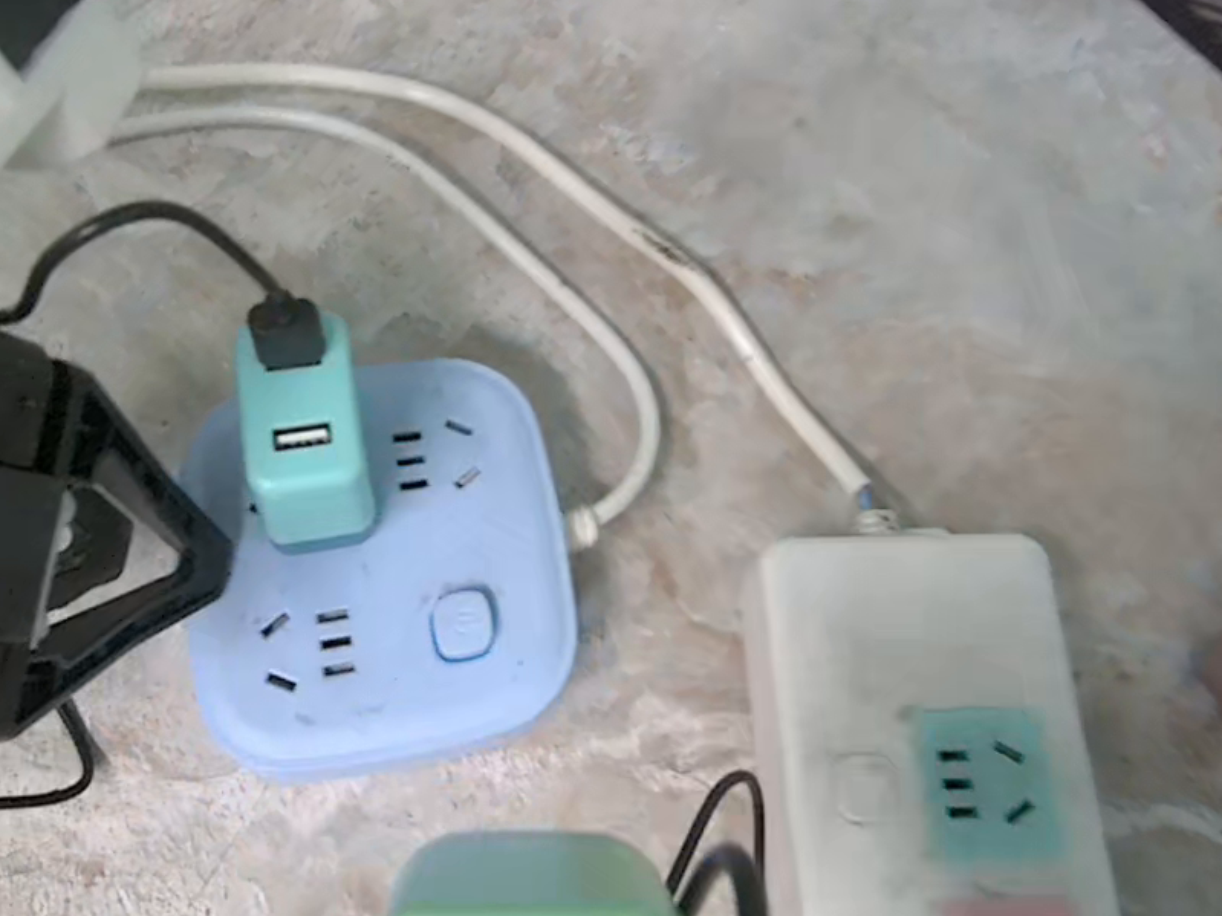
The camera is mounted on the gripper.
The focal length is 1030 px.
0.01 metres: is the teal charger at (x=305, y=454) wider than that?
yes
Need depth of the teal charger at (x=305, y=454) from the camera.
22.1 centimetres
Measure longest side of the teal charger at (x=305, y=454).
5.4 centimetres
